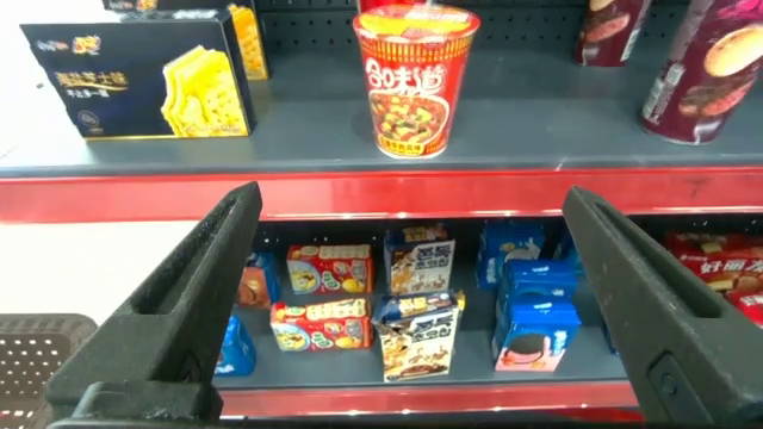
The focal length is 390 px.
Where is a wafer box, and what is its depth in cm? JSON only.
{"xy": [147, 75], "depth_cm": 30.8}
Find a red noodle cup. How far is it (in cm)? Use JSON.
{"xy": [414, 36], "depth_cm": 25.0}
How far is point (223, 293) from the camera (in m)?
0.096
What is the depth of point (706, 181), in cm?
31.6
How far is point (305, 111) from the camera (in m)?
0.379
